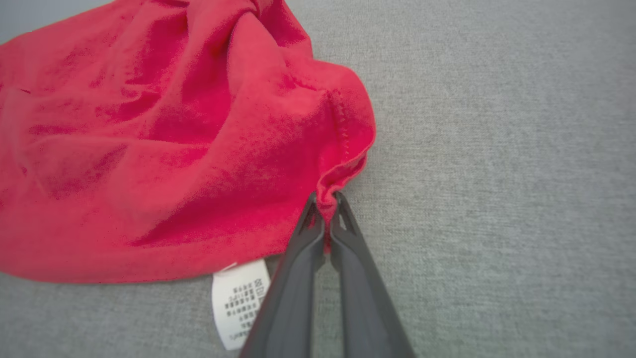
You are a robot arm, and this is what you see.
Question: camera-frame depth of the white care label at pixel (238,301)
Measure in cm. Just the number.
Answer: 10

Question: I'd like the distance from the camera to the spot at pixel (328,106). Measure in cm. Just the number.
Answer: 10

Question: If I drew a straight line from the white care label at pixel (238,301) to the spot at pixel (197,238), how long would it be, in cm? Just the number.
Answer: 4

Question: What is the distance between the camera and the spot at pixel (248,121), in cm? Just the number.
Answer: 10

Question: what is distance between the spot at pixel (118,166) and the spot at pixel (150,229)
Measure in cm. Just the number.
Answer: 4

